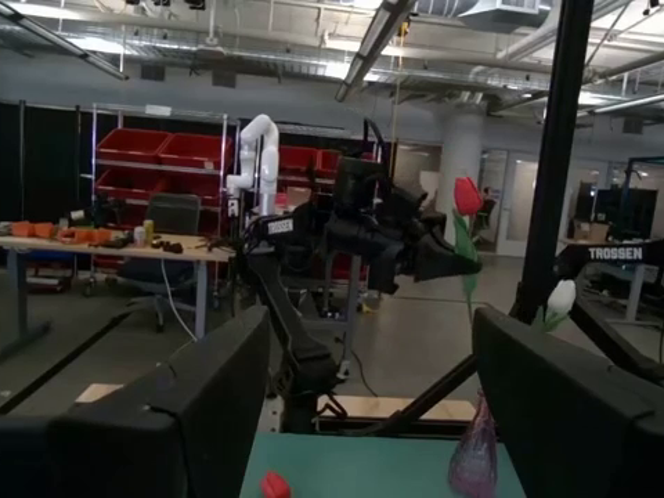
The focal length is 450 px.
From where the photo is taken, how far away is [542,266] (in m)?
0.685

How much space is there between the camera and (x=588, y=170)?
535.0 centimetres

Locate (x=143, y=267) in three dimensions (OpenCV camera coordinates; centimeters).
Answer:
(-148.8, 14.8, 353.6)

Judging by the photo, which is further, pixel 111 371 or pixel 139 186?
pixel 139 186

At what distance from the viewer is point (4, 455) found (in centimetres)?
3.6

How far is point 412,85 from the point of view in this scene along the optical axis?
5432 millimetres

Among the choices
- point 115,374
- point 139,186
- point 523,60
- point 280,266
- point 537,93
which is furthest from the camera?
point 537,93

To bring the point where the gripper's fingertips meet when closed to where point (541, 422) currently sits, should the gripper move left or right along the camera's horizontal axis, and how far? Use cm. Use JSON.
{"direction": "right", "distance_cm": 2.6}

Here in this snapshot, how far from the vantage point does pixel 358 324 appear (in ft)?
13.215

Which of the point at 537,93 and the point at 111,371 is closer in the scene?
the point at 111,371

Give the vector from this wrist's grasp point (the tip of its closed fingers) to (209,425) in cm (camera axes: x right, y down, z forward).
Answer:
(-3.0, 0.7, -4.1)

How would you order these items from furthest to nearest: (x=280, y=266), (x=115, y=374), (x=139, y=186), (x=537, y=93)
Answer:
(x=537, y=93)
(x=139, y=186)
(x=115, y=374)
(x=280, y=266)

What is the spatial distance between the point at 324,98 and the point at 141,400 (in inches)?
228.04

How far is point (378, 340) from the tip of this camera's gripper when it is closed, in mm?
3670

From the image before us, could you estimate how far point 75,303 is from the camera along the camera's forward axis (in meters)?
3.959

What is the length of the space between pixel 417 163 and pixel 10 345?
175.95 inches

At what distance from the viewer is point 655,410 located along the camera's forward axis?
60 mm

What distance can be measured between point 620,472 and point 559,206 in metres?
0.699

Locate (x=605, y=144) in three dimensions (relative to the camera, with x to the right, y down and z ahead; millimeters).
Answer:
(3290, -1258, 5326)

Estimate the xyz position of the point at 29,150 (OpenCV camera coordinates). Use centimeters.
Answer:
(-295.5, -96.7, 437.5)

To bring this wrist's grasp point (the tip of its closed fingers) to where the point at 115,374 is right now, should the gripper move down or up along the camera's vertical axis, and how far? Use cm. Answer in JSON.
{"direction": "down", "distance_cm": 76.3}

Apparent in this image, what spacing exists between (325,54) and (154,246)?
10.624 ft

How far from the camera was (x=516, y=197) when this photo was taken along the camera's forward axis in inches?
219.46

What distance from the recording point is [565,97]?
0.660m

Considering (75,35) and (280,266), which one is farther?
(75,35)

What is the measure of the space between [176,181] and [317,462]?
377.8 cm

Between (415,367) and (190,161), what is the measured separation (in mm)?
2600
